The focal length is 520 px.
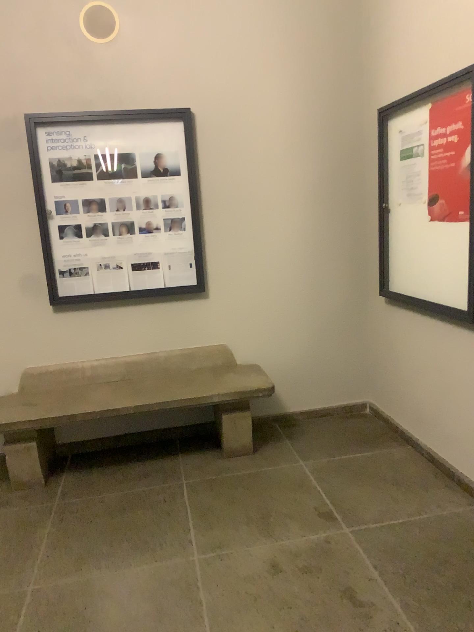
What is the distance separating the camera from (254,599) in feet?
6.47

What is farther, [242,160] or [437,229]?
[242,160]

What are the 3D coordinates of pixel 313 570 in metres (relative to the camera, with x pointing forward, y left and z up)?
(2.11, -0.31, -1.05)

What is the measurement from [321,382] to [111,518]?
170cm

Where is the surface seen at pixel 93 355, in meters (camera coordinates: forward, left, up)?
(3.36, 0.91, -0.30)

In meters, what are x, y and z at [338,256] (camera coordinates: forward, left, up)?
(3.53, -0.69, 0.35)

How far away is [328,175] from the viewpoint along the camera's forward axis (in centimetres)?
343

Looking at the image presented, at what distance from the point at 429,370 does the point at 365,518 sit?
2.98ft

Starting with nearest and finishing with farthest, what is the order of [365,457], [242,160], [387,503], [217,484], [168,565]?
[168,565], [387,503], [217,484], [365,457], [242,160]

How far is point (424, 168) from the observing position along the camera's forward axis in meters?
2.74

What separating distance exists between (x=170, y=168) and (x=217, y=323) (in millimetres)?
1036

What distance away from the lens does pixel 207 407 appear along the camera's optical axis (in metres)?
3.26

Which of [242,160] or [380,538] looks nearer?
[380,538]

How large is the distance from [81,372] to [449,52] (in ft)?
8.81

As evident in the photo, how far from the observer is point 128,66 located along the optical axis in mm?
3107

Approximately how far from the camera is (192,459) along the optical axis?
10.4 ft

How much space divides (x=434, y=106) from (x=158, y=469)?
2.47 metres

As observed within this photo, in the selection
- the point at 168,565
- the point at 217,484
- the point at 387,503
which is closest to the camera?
the point at 168,565

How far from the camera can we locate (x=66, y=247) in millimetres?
3213

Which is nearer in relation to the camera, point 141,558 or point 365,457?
point 141,558

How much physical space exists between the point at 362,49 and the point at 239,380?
2233mm

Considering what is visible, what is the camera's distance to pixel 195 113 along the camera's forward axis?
10.6ft

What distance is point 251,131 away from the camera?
10.8 feet
